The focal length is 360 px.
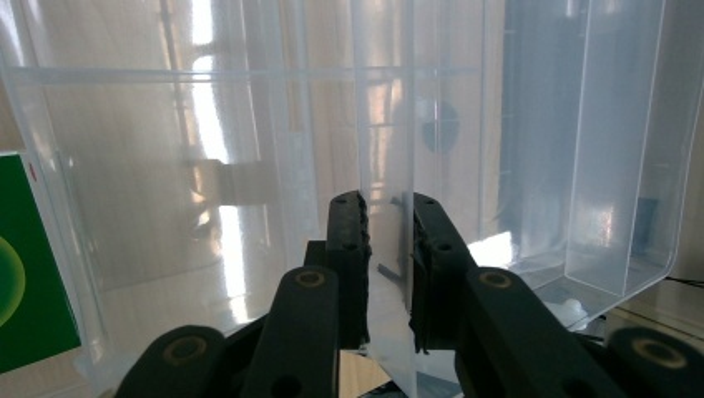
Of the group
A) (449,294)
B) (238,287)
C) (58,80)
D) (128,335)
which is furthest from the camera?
(238,287)

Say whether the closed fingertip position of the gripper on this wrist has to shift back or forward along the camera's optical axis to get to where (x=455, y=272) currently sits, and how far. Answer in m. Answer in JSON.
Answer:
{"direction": "back", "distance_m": 0.034}

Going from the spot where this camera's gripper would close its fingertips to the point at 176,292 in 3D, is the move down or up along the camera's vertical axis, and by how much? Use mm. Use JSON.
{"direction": "down", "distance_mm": 51}

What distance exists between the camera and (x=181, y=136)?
0.728ft

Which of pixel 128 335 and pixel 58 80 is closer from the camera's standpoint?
pixel 58 80

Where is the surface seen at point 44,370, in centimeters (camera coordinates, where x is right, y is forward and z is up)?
(-18.5, 21.6, -10.3)

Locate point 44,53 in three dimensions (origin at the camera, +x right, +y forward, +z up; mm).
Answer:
(-159, 186, 76)

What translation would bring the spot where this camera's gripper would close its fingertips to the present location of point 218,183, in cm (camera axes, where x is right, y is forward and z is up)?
(-9.7, 12.8, 1.9)

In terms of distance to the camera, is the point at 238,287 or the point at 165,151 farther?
the point at 238,287

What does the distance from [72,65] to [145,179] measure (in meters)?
0.070

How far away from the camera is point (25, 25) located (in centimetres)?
18.1

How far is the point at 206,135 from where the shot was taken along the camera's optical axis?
22.9 centimetres

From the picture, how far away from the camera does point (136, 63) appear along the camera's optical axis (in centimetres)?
20.5

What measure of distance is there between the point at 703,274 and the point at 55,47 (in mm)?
1485

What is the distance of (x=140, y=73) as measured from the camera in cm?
20.6

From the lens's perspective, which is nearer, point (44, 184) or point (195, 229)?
point (44, 184)

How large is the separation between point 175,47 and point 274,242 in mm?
141

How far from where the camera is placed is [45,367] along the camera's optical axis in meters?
0.216

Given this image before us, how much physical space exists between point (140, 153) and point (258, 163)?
7.2 centimetres

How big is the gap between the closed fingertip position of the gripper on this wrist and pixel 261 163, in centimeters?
16.1

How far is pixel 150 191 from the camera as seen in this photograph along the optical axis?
21.9cm

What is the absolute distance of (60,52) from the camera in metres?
0.189

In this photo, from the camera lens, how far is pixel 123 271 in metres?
0.213

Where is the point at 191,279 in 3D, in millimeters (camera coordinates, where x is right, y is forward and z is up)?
(-103, 233, -52)

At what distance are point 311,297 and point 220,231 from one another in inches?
7.61

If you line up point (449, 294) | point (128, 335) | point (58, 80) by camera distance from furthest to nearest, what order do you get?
point (128, 335) > point (58, 80) > point (449, 294)

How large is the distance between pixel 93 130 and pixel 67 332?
11.0 cm
